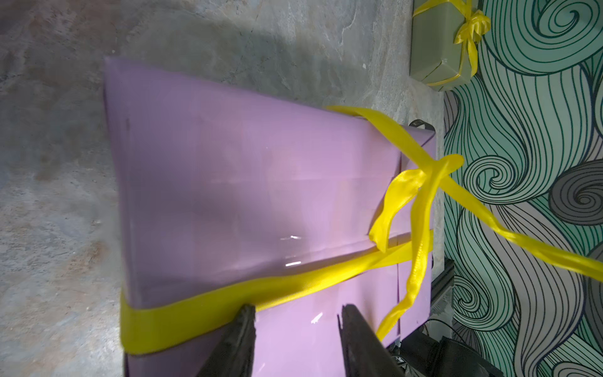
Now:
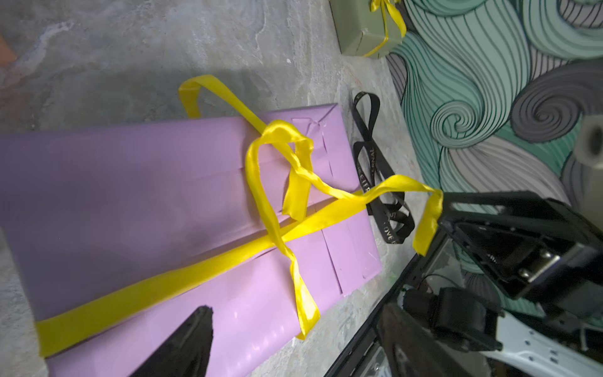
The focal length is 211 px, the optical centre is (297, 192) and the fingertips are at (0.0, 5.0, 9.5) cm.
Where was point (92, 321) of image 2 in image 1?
[192, 321]
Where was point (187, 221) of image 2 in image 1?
[294, 225]
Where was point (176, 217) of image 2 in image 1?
[286, 217]
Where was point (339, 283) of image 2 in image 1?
[399, 323]
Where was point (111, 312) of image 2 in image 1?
[210, 315]
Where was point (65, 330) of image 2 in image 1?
[166, 328]
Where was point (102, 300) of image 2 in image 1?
[207, 300]
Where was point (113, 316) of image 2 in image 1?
[211, 319]
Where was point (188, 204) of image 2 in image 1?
[299, 205]
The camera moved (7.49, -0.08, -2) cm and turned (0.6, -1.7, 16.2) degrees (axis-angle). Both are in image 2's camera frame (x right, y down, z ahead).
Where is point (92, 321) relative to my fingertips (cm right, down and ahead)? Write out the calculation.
In image 1: (192, 321)
Lens distortion: small
Corrected for the turn = (192, 321) rotated by (-0.6, 1.7, -16.2) degrees = (239, 346)
Disparity in x = 239 - 92 = 147 px
Pixels from centre = 239 - 297 = -58 px
Depth = (focal length × move right - pixels from centre × move ahead) / disparity = (211 × 7.49 - (-58) × (-2)) / 147 = (1580.39 - 116) / 147 = 1464.39 / 147 = 10.0 cm
Right of the camera ≈ -9.8 cm
Down from the camera ≈ 5.7 cm
From the fingertips = (right, down, depth) - fingertips = (-9.8, 5.7, 10.0) - (0.0, 5.0, 9.5) = (-9.8, 0.7, 0.5) cm
If I closed now, would that point be between the fingertips? no
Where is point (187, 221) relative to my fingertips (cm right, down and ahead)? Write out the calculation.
In image 1: (294, 225)
Lens distortion: small
Corrected for the turn = (294, 225) rotated by (-0.6, 1.7, -16.2) degrees = (310, 226)
Disparity in x = 310 - 187 = 123 px
Pixels from centre = 310 - 297 = 13 px
Depth = (focal length × move right - pixels from centre × move ahead) / disparity = (211 × 7.49 - 13 × (-2)) / 123 = (1580.39 - (-26)) / 123 = 1606.39 / 123 = 13.1 cm
Right of the camera = (x - centre x) × depth / focal length = (187 - 297) × 13.1 / 211 = -6.8 cm
Down from the camera = (y - centre y) × depth / focal length = (221 - 192) × 13.1 / 211 = 1.8 cm
From the fingertips = (right, down, depth) - fingertips = (-6.8, 1.8, 13.1) - (0.0, 5.0, 9.5) = (-6.8, -3.2, 3.6) cm
If I closed now, would that point be between the fingertips? no
